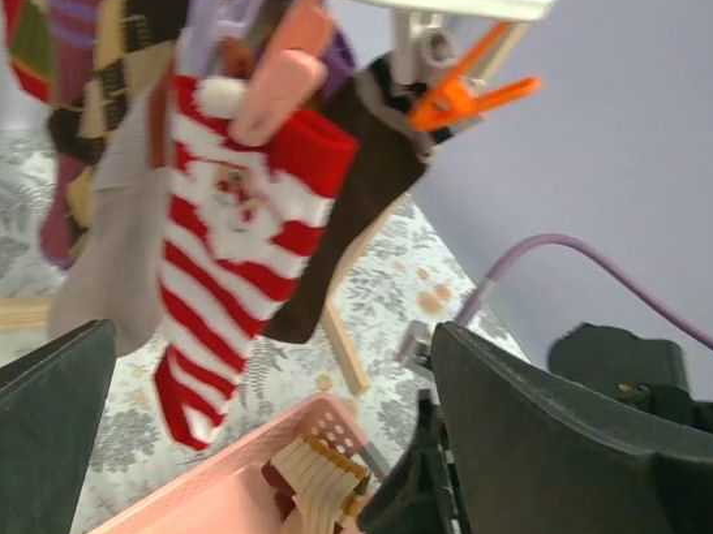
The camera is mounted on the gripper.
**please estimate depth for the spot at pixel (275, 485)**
Around 497 mm.

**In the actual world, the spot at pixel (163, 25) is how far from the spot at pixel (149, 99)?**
Around 35 mm.

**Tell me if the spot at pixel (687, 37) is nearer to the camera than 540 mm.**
No.

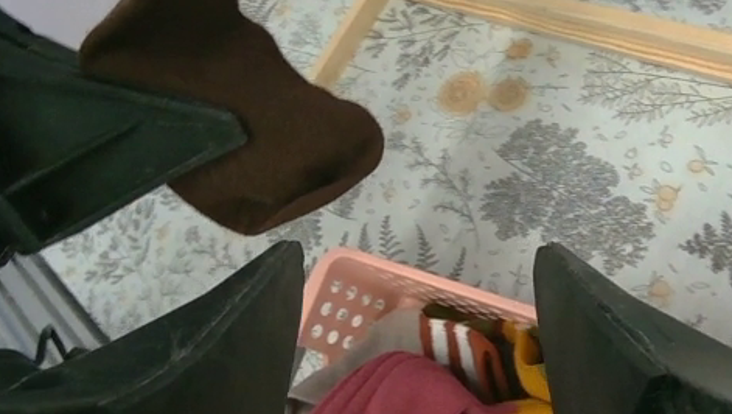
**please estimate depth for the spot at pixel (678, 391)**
Around 68 mm.

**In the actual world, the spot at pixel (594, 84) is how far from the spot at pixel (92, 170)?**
Around 338 mm.

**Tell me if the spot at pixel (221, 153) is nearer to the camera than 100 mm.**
No.

